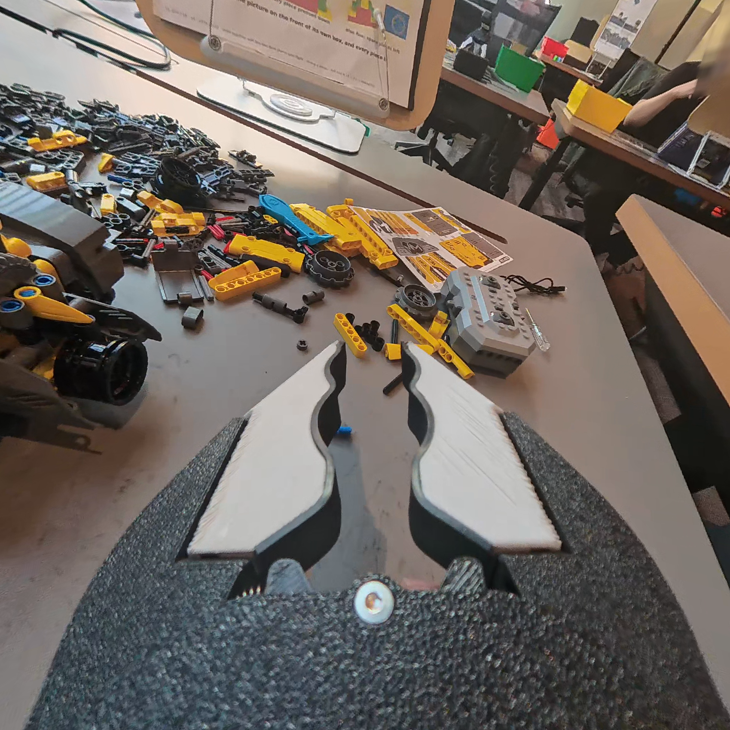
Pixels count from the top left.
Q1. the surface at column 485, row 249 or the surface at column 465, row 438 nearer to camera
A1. the surface at column 465, row 438

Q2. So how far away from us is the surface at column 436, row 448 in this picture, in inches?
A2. roughly 3.3 inches

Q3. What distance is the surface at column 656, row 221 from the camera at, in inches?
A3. roughly 17.9 inches

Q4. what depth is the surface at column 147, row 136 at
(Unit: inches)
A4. roughly 13.5 inches

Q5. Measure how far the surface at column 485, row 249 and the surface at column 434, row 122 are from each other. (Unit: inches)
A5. roughly 86.1 inches

